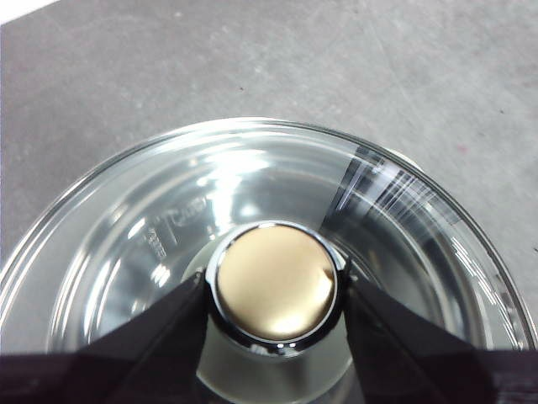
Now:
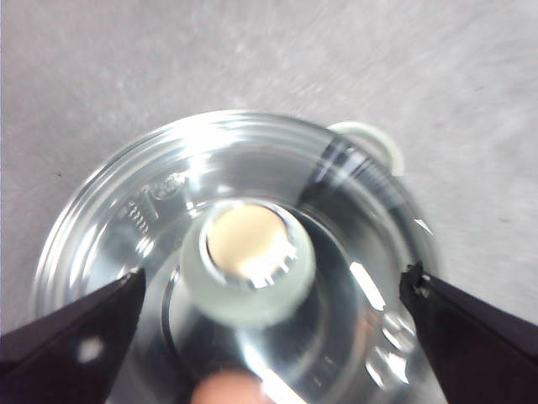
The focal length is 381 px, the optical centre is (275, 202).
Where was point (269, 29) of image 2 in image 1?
[288, 51]
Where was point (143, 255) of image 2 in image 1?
[159, 285]
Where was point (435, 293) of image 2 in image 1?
on the gripper
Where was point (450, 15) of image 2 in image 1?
[470, 38]
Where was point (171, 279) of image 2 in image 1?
hidden
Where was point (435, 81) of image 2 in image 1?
[457, 103]
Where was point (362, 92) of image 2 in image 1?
[383, 114]
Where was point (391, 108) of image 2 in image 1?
[412, 131]
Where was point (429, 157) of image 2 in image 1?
[453, 182]
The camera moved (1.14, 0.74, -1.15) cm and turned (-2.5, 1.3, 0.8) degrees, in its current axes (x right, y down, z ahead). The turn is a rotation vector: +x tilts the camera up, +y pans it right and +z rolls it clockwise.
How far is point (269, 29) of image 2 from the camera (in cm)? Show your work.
In image 1: (288, 51)
Lens distortion: small
With the camera's turn undone = (288, 51) rotated by (2.5, -1.3, -0.8) degrees = (277, 31)
Shift in x = 277 − 269 = 8 px, too small to triangulate
Estimated depth ≈ 52.5 cm
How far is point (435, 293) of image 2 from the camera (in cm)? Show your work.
In image 1: it moves with the camera, so can't triangulate
Estimated depth ≈ 11.1 cm
